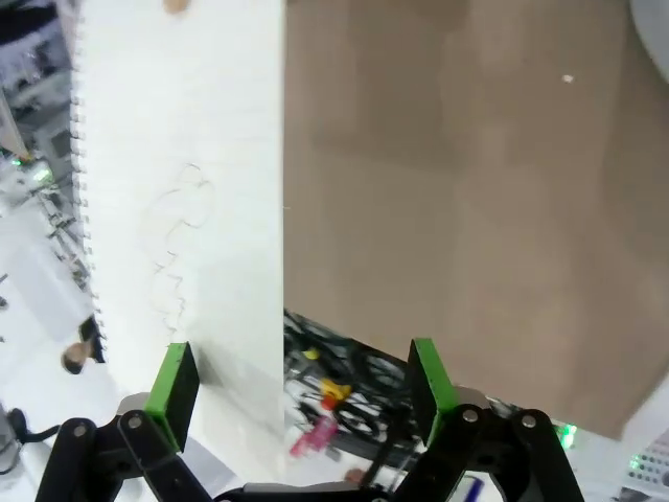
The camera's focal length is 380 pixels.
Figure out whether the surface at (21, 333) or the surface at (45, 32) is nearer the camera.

Of the surface at (45, 32) and the surface at (21, 333), the shallower in depth is the surface at (45, 32).

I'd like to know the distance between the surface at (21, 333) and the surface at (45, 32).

Measured point to point, the surface at (21, 333) and the surface at (45, 32) are 2048 millimeters apart.

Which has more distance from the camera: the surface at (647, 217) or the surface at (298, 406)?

Measured from the camera, the farther of the surface at (298, 406) and the surface at (647, 217) is the surface at (298, 406).

